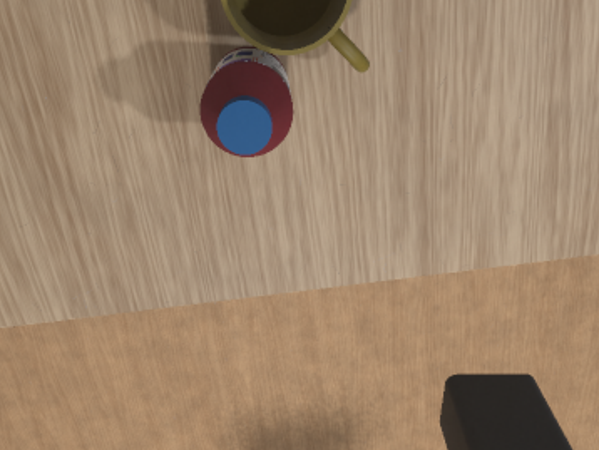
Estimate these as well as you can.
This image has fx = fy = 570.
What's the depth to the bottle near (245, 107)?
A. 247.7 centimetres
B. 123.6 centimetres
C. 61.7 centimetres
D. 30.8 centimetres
D.
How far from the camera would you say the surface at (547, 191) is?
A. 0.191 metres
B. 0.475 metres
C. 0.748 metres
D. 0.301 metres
B.
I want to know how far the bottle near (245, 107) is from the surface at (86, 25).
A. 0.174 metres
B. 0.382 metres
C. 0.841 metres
A.
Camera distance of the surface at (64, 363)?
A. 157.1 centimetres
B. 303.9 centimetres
A.
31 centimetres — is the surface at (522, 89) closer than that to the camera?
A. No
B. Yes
A.
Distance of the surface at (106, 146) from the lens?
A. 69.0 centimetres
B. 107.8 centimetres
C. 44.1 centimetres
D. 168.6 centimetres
C.
